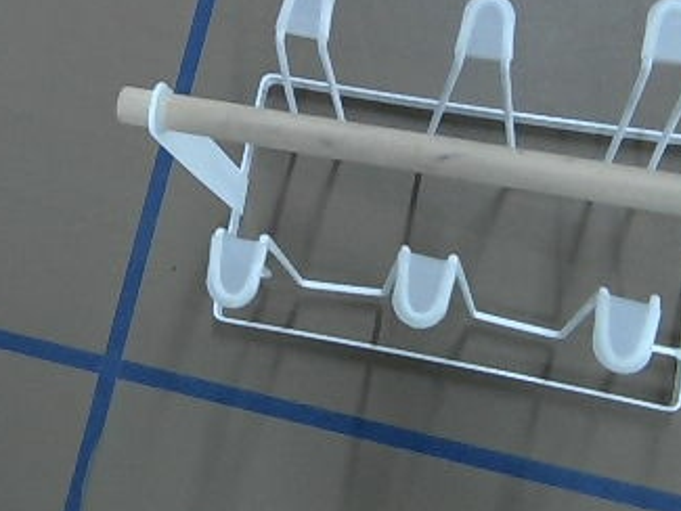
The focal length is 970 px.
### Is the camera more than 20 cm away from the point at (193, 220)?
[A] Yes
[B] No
A

